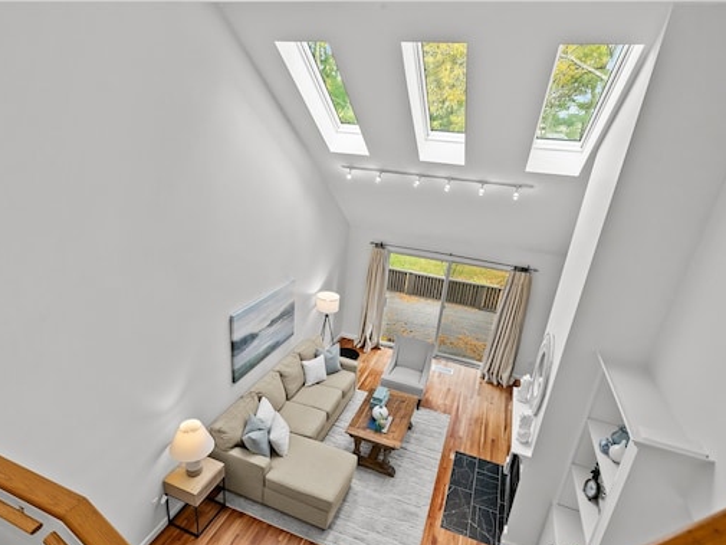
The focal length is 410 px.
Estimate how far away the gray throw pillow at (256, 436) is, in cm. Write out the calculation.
Endpoints: (253, 415), (257, 454)
True span ~ 37.0 cm
Span in the image = sqrt((257 - 253)**2 + (454 - 415)**2) = 39 px
Distance from the camera = focal length * true span / span in the image = 410 * 37.0 / 39 = 389.0 cm
